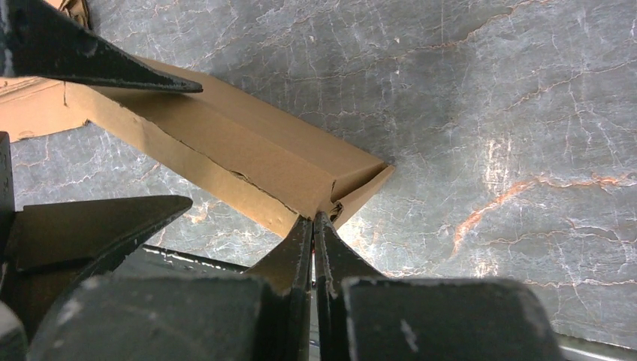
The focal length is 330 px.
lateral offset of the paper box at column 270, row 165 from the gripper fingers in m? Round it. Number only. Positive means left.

0.02

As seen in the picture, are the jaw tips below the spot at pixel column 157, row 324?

no

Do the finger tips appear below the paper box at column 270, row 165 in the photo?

yes

